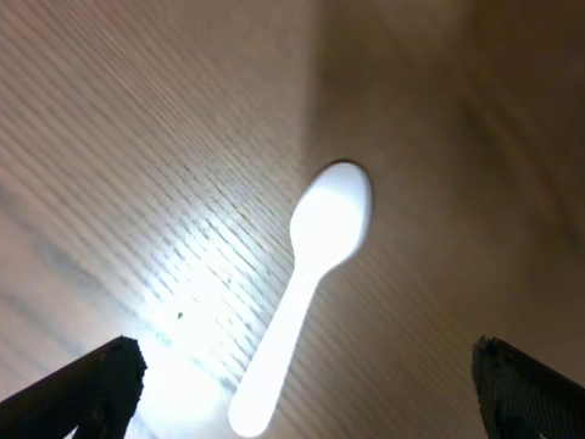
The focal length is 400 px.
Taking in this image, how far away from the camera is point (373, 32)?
0.17 m

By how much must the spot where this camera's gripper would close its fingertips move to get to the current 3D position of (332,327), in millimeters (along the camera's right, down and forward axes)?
(19, 23, 112)

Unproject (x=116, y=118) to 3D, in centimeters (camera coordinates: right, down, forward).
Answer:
(-8.4, -4.8, 19.0)

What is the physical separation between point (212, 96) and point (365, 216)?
0.09 meters

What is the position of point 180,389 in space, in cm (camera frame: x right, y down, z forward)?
(-6.3, 9.6, 22.3)

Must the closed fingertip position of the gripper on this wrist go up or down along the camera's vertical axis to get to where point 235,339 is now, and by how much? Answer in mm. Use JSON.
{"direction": "down", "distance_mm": 30}

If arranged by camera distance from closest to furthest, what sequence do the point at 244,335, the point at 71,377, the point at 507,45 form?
the point at 71,377, the point at 507,45, the point at 244,335

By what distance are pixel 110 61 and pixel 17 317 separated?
0.15m

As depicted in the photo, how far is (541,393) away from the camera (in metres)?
0.07

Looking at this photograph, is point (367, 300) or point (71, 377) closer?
point (71, 377)

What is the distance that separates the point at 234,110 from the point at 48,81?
0.294 ft

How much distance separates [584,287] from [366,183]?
122 millimetres

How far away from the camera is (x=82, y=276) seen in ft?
0.69

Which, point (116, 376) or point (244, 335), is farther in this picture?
point (244, 335)

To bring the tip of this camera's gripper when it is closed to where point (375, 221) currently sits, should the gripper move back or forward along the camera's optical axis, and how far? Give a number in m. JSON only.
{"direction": "forward", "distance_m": 0.097}

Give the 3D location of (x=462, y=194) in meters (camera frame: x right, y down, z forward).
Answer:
(0.081, -0.012, 0.185)

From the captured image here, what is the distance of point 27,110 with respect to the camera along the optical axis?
0.19m

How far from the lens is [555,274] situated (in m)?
0.19

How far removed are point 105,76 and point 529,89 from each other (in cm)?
19.4

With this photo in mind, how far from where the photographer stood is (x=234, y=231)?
0.20 meters

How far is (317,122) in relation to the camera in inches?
7.21

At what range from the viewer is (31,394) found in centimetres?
6.6

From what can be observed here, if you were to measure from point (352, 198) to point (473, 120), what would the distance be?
65 millimetres

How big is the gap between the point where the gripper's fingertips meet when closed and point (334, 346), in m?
0.12

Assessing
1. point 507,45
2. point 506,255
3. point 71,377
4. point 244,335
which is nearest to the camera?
point 71,377

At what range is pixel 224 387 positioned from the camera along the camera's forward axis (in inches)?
8.68

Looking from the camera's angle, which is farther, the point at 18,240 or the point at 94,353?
the point at 18,240
